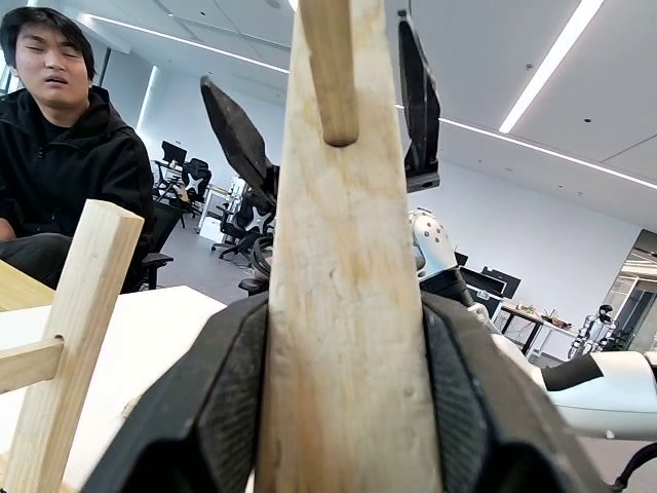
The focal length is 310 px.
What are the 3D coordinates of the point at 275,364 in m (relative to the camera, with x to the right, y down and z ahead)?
(-0.016, 0.024, 0.079)

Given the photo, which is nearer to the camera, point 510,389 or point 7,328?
point 510,389

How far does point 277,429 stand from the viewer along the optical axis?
0.074m

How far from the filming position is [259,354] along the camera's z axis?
0.077 meters

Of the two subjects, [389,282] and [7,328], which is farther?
[7,328]

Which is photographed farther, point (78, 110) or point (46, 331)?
point (78, 110)

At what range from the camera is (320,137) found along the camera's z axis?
101 mm

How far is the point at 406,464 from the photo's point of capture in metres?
0.071

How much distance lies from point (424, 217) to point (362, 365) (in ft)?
0.750

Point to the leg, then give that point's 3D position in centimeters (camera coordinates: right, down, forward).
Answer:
(349, 308), at (0.3, 1.1, 8.3)

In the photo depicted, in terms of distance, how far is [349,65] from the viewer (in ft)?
0.266

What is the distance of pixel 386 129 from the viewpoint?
0.331 feet

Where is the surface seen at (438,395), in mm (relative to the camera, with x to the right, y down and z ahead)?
(23, 29, 71)

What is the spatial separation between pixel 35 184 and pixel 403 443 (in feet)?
4.053

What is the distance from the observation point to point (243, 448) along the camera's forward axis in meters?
0.067

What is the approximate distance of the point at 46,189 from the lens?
0.889m

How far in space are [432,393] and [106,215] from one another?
0.229 metres
